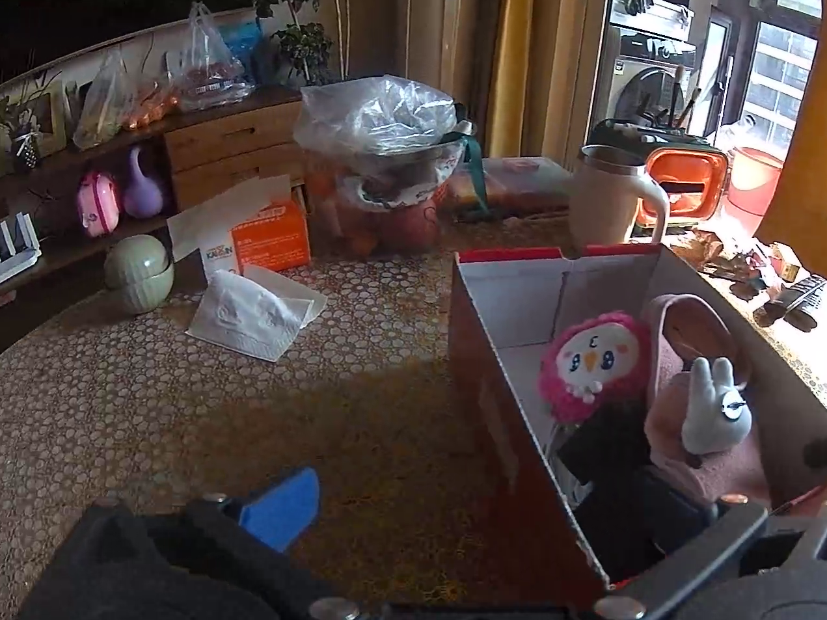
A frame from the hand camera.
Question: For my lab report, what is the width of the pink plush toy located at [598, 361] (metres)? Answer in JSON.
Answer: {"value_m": 0.087}

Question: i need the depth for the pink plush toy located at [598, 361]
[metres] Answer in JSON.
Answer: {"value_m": 0.324}

